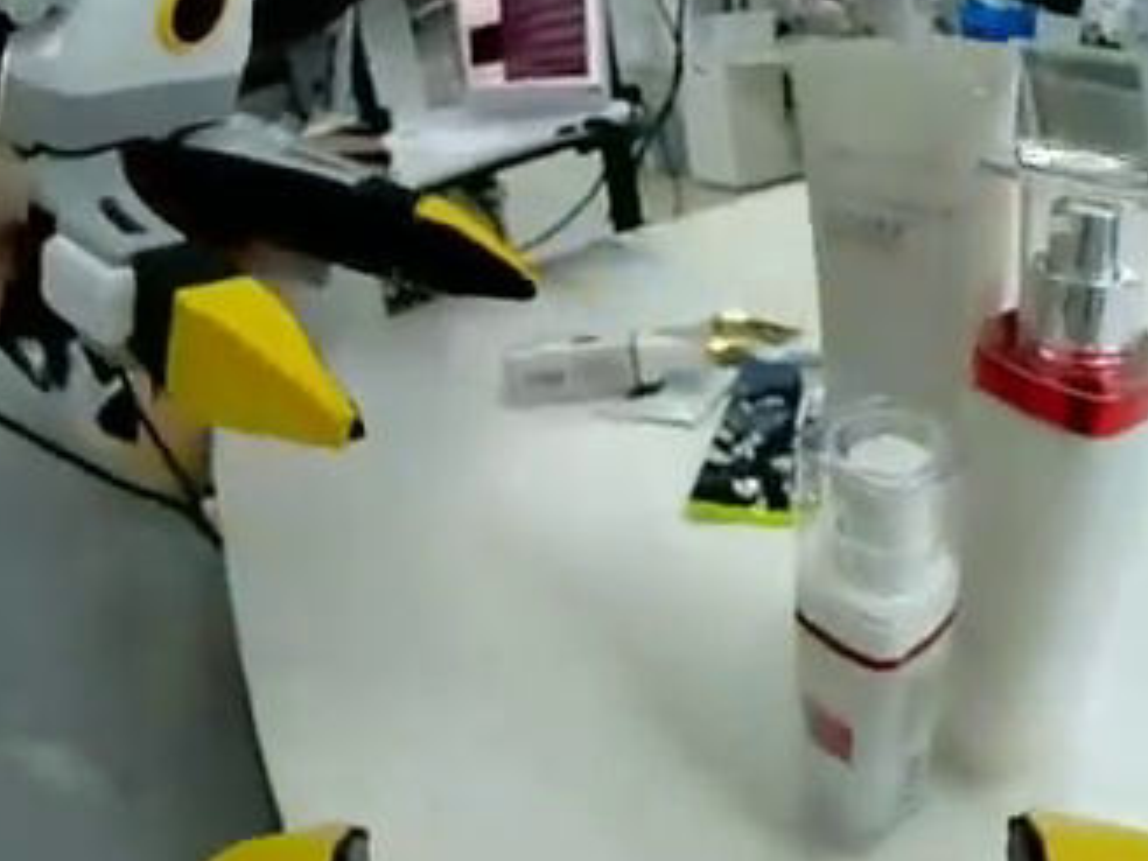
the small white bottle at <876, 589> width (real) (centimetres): 3.1
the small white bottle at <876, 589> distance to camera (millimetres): 136
